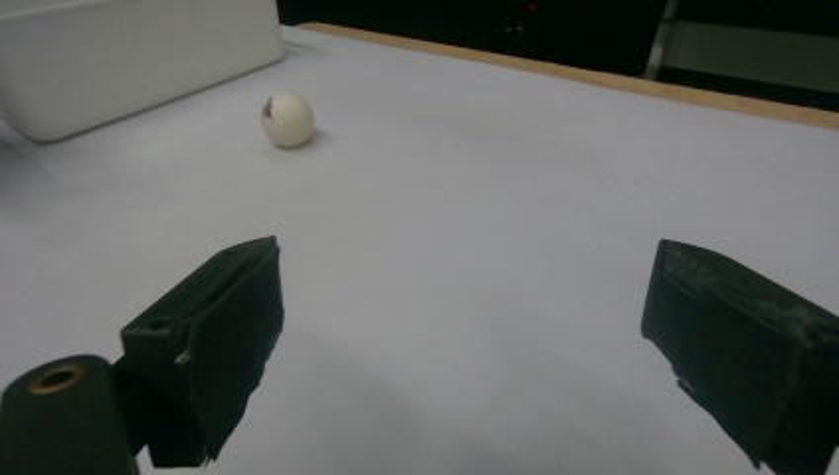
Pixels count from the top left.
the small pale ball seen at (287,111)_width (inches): 1.5
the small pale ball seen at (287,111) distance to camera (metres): 0.315
